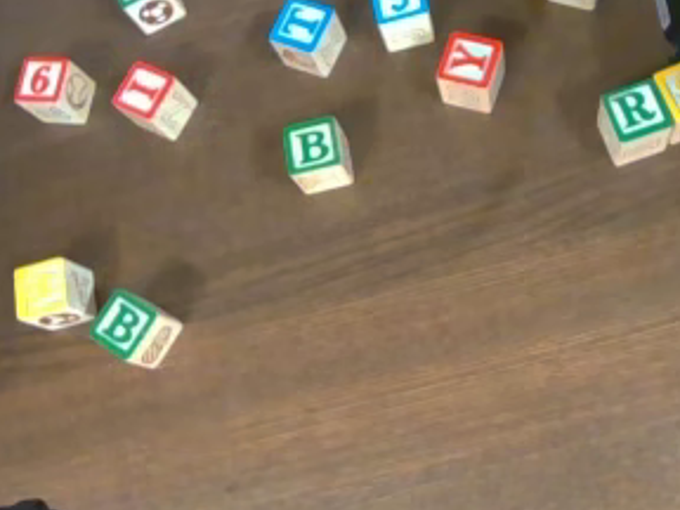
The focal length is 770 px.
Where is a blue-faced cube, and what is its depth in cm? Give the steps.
Location: (310, 36)
Edges: (276, 20), (339, 51)
Apparent size = sqrt((339 - 276)^2 + (51 - 20)^2) = 70 px
True size ≈ 4.0 cm
Depth = focal length * true size / apparent size = 770 * 4.0 / 70 = 44.0 cm
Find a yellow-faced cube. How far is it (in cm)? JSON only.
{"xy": [53, 282], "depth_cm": 41.7}
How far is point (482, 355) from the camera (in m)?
0.409
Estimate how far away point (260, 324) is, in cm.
42.9
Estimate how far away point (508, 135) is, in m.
0.440
